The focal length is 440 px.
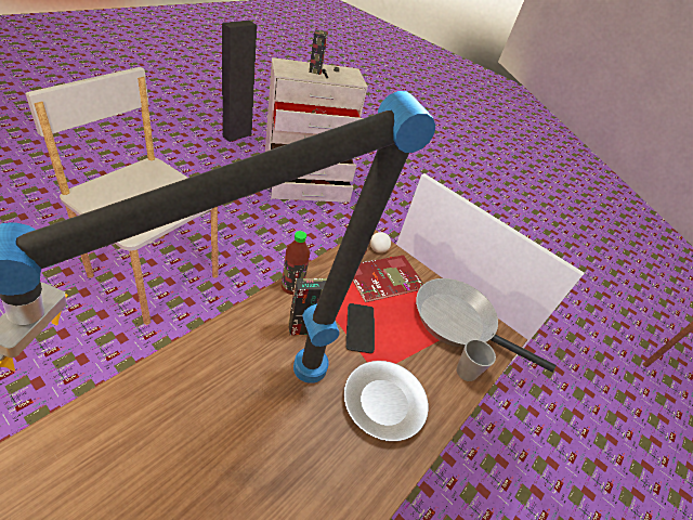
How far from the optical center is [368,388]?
1049mm

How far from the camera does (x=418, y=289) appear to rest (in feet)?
4.341

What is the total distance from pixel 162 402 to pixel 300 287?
1.250ft

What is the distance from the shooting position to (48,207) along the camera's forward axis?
2.218 m

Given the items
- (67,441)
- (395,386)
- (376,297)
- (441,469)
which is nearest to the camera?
(67,441)

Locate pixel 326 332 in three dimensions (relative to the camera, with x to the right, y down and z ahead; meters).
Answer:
(-0.042, 0.149, 0.906)

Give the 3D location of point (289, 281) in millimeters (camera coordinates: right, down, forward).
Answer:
(-154, 57, 1182)

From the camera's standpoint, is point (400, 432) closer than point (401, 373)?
Yes

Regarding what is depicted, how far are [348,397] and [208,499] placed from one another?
0.349 metres

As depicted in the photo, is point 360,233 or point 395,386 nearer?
point 360,233

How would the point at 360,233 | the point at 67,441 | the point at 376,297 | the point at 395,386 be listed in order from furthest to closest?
the point at 376,297 > the point at 395,386 > the point at 67,441 > the point at 360,233

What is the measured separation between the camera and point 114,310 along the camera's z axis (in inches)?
73.33

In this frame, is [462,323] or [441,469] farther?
[441,469]

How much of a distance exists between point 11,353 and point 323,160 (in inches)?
20.09

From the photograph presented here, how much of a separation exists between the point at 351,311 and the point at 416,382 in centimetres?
26.2

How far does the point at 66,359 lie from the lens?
1.669m

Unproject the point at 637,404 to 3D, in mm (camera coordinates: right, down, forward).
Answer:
(1358, 675, 2040)

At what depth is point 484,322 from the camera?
1269 millimetres

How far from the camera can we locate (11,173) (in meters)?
2.342

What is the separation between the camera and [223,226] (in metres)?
2.364

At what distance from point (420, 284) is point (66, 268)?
1.623m

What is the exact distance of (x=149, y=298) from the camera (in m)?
1.941

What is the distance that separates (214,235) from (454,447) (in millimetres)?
1323
